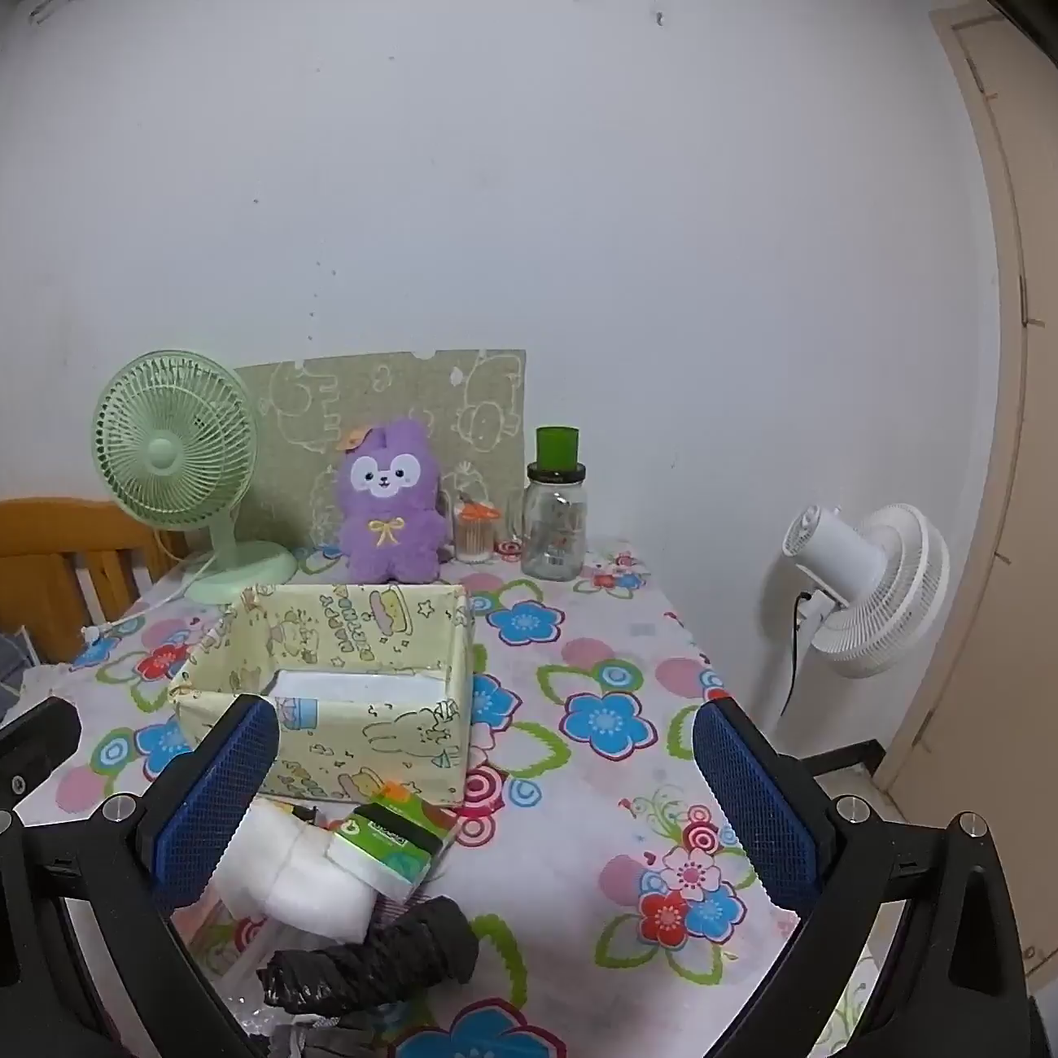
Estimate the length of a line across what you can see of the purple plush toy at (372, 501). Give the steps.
Physical size ≈ 12.5 cm
Edges: (339, 501), (435, 501)
Apparent size = 435 − 339 = 96 px
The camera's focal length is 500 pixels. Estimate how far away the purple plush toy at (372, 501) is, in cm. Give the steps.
Depth = focal length × physical size / apparent size = 500 × 12.5 / 96 = 65.1 cm
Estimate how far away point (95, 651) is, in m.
0.47
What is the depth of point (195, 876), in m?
0.06
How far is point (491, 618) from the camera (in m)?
0.55
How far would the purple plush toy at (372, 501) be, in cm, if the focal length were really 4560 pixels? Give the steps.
Depth = focal length × physical size / apparent size = 4560 × 12.5 / 96 = 593.8 cm
